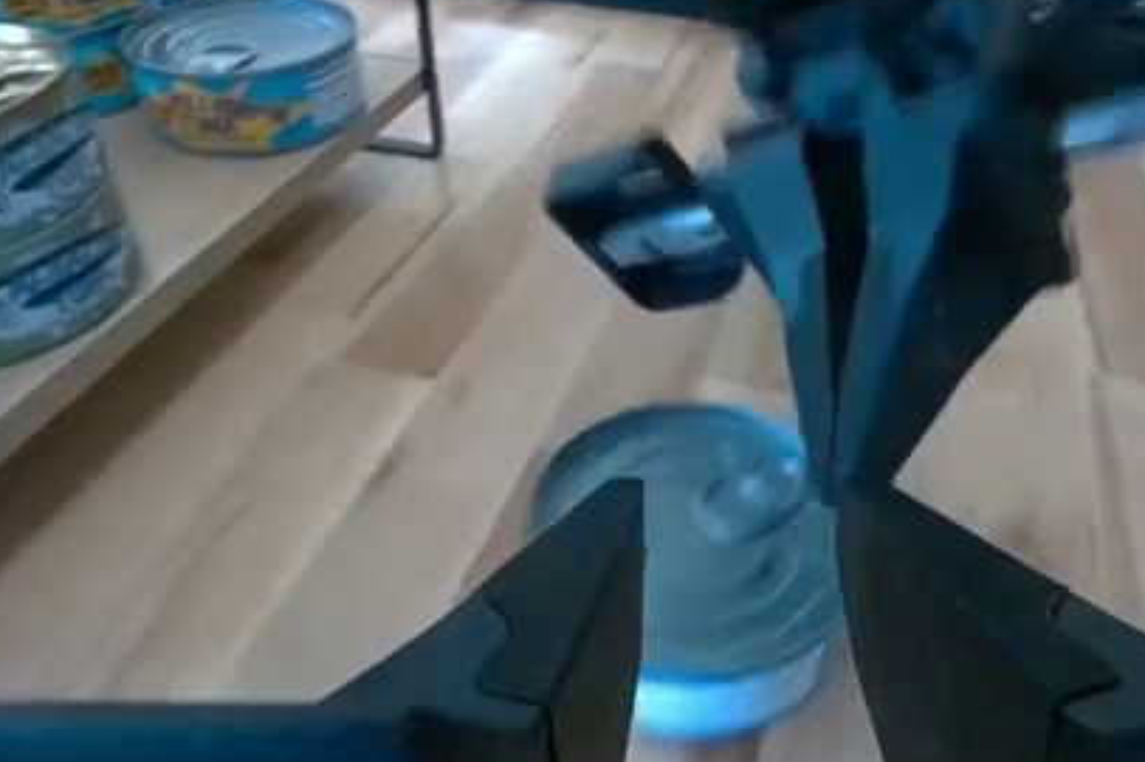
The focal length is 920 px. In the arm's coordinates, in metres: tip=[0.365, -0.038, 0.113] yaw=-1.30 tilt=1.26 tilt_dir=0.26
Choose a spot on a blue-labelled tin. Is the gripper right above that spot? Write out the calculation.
Blue-labelled tin: at (246, 63)
Spot straight below the gripper: below the picture
Error right in the picture ≈ -0.163 m
Error up in the picture ≈ 0.256 m
Picture right, in the arm's axes = (cos(yaw), sin(yaw)) = (cos(-1.30), sin(-1.30)) = (0.267, -0.964)
Picture up, in the arm's axes = (-sin(yaw), cos(yaw)) = (0.964, 0.267)
Move = error right × picture right + error up × picture up = -0.163 × (0.267, -0.964) + 0.256 × (0.964, 0.267) = (0.203, 0.225) m
Goal = tip + move = (0.365, -0.038) + (0.203, 0.225) = (0.568, 0.187) m
Distance to move = √(0.203² + 0.225²) = 0.303 m
Lined up (within 0.02 m)? 0.303 ≥ 0.02, so no
